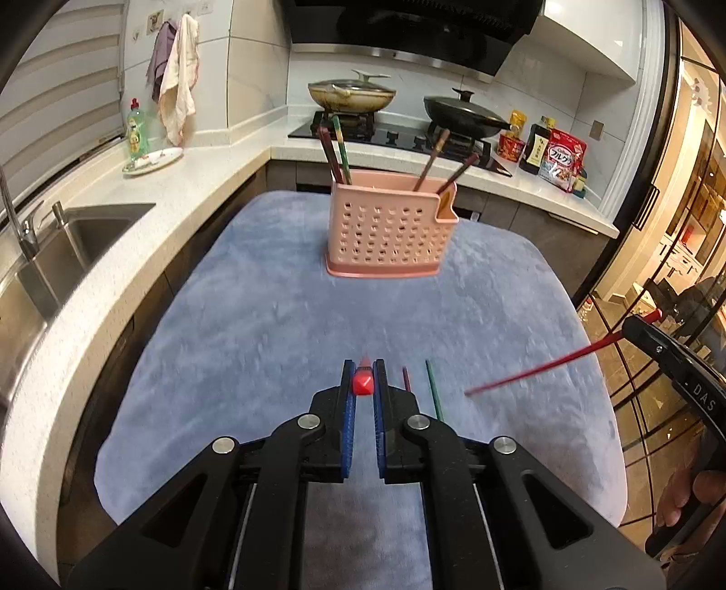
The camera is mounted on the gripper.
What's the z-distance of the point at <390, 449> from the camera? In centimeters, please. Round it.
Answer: about 7 cm
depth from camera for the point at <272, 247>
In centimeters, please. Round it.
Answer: about 45 cm
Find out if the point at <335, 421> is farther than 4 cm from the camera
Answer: yes
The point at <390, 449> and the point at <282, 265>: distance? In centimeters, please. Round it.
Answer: about 39 cm
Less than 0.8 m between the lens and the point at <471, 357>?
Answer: yes
